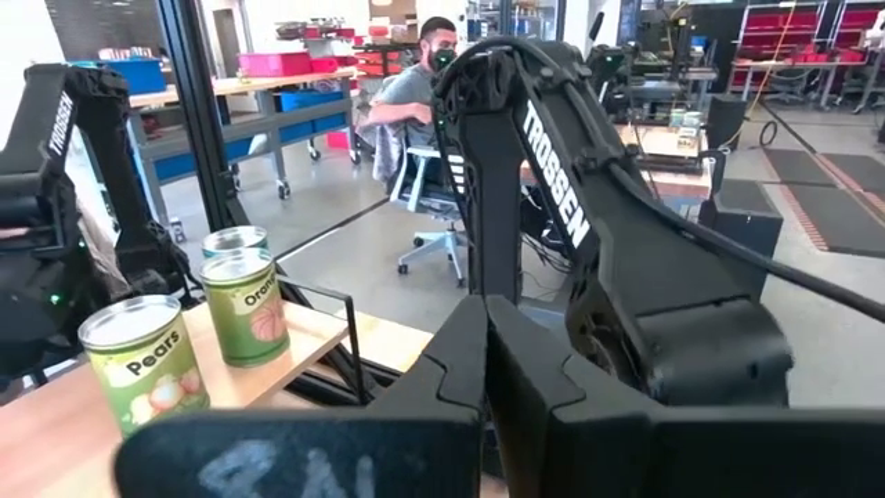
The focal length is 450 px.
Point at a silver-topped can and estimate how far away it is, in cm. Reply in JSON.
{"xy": [238, 237], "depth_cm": 48.4}
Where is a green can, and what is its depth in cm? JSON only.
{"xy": [133, 332], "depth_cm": 33.1}
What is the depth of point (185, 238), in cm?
293.4
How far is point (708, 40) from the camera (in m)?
5.453
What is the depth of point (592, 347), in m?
0.193
